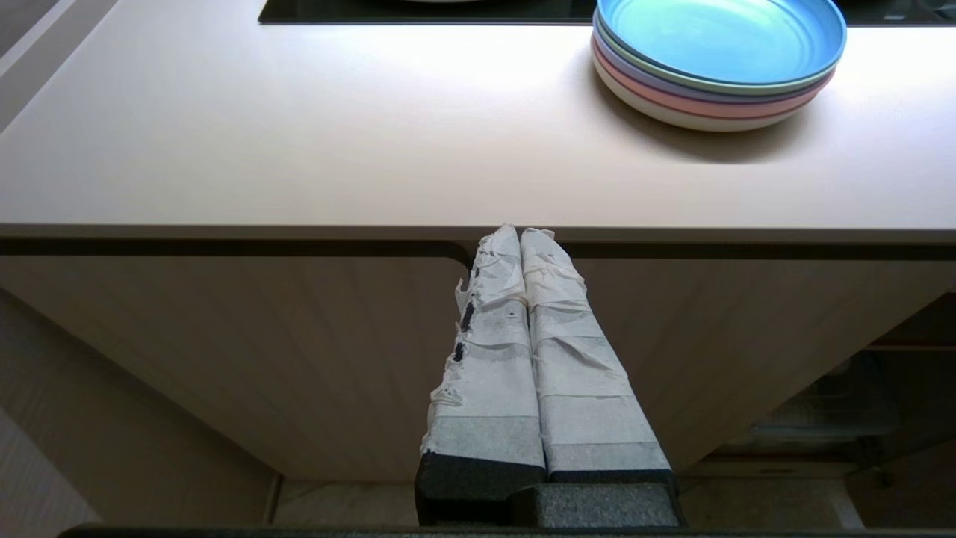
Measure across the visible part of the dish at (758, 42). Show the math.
True size ≈ 18.2 cm
Edge pixels: (618, 42), (845, 42)
Size in the image = 845 - 618 = 227 px
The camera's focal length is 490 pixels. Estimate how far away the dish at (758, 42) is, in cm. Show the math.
Distance = focal length · true size / size in the image = 490 · 18.2 / 227 = 39.3 cm
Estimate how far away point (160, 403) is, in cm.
72.6
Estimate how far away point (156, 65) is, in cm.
45.6
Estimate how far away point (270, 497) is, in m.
1.077
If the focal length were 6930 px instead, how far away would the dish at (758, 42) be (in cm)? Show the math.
Distance = focal length · true size / size in the image = 6930 · 18.2 / 227 = 555.6 cm
